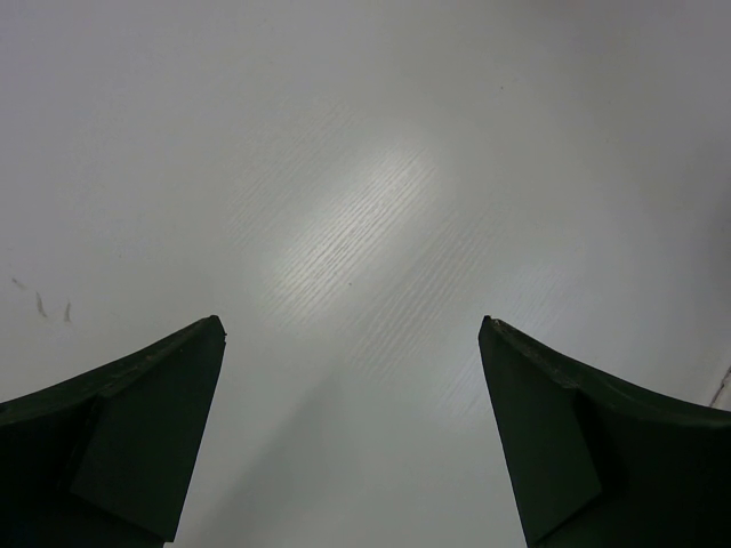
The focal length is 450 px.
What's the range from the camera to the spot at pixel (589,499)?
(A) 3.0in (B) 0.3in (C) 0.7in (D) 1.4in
(A)
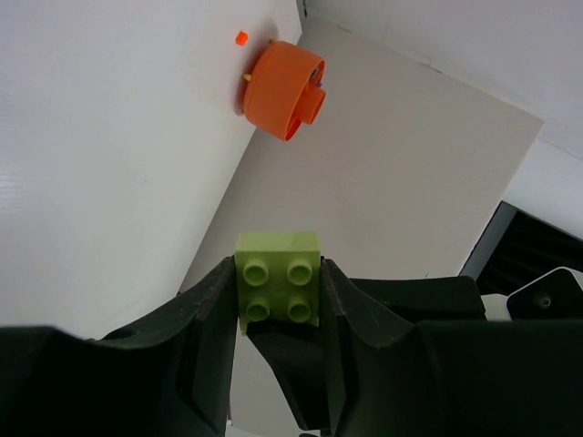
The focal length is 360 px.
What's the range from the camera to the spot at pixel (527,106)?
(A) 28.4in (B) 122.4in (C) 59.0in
(A)
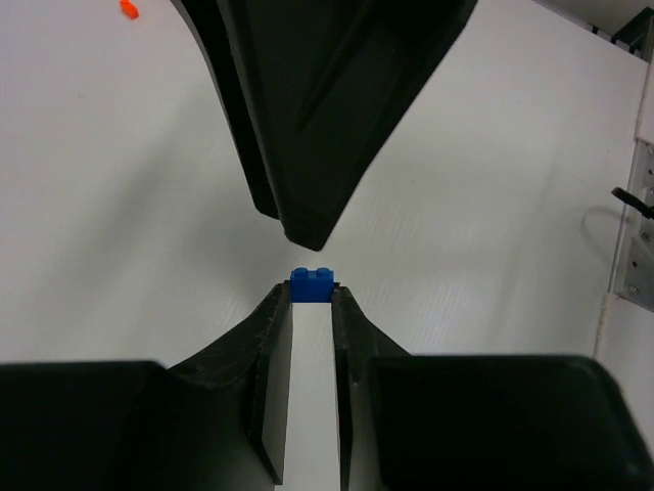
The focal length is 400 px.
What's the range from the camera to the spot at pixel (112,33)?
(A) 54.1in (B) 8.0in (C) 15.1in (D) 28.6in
(C)
